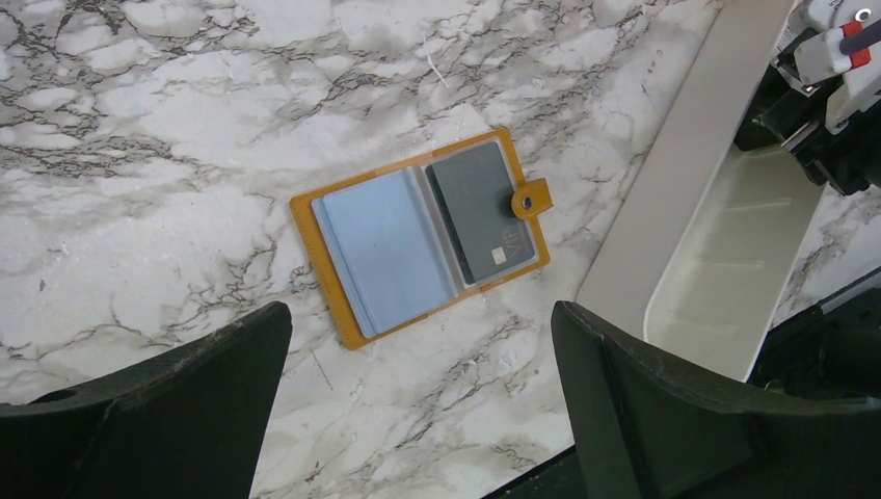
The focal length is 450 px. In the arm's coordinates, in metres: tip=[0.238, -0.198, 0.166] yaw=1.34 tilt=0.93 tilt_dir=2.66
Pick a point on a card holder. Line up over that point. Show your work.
Card holder: pixel (420, 233)
Spot straight below the gripper: (359, 288)
Gap right in the picture ≈ 0.040 m
Gap up in the picture ≈ 0.035 m
Picture right, in the arm's axes = (cos(yaw), sin(yaw)) = (cos(1.34), sin(1.34)) = (0.229, 0.973)
Picture up, in the arm's axes = (-sin(yaw), cos(yaw)) = (-0.973, 0.229)
Move = gap right × picture right + gap up × picture up = 0.040 × (0.229, 0.973) + 0.035 × (-0.973, 0.229) = (-0.025, 0.047) m
Goal = tip + move = (0.238, -0.198) + (-0.025, 0.047) = (0.213, -0.151) m
Length of the move = √((-0.025)² + 0.047²) = 0.053 m
Lined up already (within 0.02 m)? 0.053 ≥ 0.02, so no
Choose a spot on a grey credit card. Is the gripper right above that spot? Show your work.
Grey credit card: pixel (472, 187)
Spot straight below the gripper: (359, 288)
Gap right in the picture ≈ 0.076 m
Gap up in the picture ≈ 0.066 m
Picture right, in the arm's axes = (cos(yaw), sin(yaw)) = (cos(1.34), sin(1.34)) = (0.229, 0.973)
Picture up, in the arm's axes = (-sin(yaw), cos(yaw)) = (-0.973, 0.229)
Move = gap right × picture right + gap up × picture up = 0.076 × (0.229, 0.973) + 0.066 × (-0.973, 0.229) = (-0.047, 0.089) m
Goal = tip + move = (0.238, -0.198) + (-0.047, 0.089) = (0.191, -0.109) m
Length of the move = √((-0.047)² + 0.089²) = 0.101 m
Lined up (within 0.02 m)? 0.101 ≥ 0.02, so no
